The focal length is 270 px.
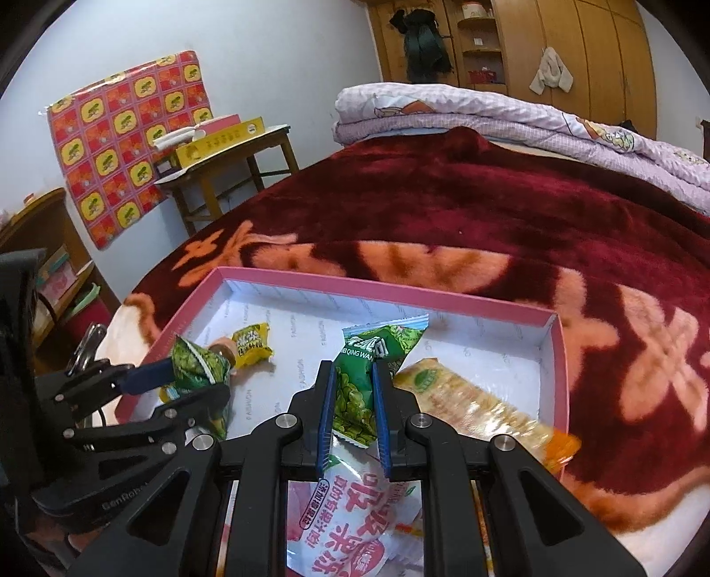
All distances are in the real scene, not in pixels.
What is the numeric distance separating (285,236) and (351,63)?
2867mm

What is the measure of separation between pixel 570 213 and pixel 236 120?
57.77 inches

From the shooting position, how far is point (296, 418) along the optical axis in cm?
7.8

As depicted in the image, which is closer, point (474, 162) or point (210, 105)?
point (474, 162)

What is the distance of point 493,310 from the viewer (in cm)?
15.2

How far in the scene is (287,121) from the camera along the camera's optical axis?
164.3cm

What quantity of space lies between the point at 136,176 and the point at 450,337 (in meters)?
1.443

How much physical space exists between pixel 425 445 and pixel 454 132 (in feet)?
2.109

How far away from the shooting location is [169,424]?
0.098 meters

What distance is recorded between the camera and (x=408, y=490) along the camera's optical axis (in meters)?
0.094

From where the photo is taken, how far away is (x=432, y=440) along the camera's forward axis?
0.068m

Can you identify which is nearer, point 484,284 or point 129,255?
point 484,284

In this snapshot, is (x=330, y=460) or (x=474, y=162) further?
(x=474, y=162)

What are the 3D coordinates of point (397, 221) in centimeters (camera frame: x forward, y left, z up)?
(29.7, -4.7, 8.6)

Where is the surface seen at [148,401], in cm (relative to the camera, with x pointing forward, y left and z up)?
(17.2, 17.7, -8.8)

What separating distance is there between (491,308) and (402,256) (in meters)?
0.087

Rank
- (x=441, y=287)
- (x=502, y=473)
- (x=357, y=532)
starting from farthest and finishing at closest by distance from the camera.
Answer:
(x=441, y=287) → (x=357, y=532) → (x=502, y=473)

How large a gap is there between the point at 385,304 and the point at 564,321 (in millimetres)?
139

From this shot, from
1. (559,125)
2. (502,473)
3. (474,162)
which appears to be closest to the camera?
(502,473)

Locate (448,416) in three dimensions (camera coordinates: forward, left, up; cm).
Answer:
(11.2, -4.3, -5.4)

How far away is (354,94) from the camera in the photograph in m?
0.786

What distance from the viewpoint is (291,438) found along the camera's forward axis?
73 millimetres

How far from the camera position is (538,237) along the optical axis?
0.250m
